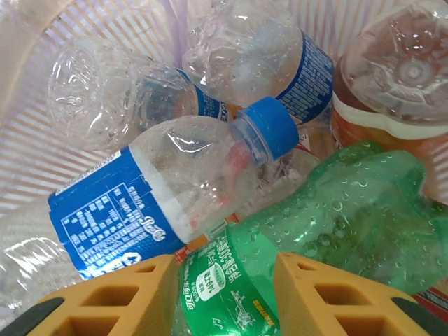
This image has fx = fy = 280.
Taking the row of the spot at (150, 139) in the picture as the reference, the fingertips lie below it.
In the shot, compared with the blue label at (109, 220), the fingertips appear lower.
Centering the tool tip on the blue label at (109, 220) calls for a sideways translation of 1.8 in left.
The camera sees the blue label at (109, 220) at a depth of 4.3 in.
